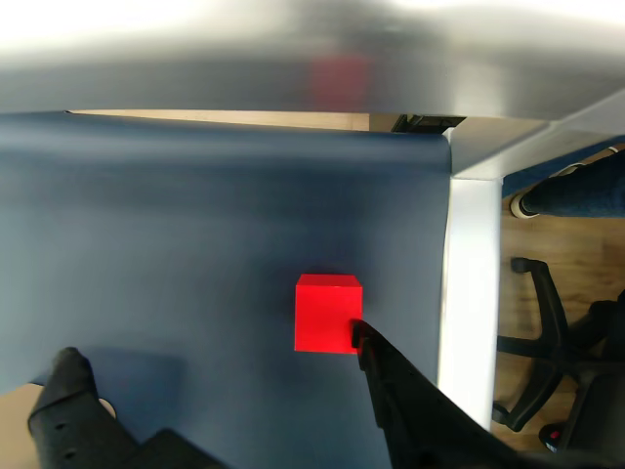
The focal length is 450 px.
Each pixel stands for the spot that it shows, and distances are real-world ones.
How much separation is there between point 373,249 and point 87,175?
13.8 centimetres

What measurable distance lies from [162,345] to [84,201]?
0.07 meters

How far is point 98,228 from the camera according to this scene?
0.19 meters

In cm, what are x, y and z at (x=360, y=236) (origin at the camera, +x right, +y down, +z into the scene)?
(2.6, 0.7, 20.1)

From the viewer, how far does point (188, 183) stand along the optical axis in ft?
0.64

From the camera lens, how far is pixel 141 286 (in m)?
0.19

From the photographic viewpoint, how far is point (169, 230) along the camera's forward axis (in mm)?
193

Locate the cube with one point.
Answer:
(326, 312)

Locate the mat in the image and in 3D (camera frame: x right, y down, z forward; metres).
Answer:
[194,244], at (-0.048, 0.010, 0.194)

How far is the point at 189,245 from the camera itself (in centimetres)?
19.4

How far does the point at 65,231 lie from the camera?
0.18 metres

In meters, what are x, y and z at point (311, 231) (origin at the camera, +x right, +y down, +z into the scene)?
(0.003, 0.004, 0.200)

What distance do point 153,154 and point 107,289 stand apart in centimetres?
6.5

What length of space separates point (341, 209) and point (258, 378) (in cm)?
8.6

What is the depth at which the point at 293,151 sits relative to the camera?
197 millimetres

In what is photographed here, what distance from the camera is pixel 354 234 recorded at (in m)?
0.20
